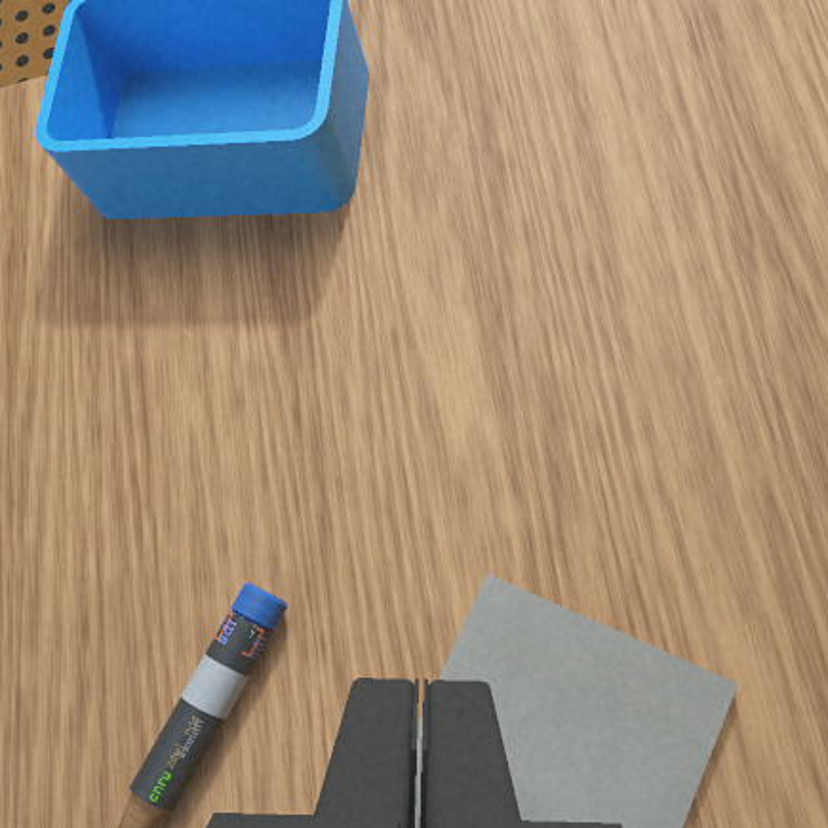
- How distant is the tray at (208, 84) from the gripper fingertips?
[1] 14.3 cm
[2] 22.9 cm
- 2
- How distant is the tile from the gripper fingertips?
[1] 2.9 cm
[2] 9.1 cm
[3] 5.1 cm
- 3
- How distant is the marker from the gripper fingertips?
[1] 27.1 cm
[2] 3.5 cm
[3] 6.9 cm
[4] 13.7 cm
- 3
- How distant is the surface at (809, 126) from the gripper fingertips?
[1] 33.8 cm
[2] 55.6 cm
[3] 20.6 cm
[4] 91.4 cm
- 3
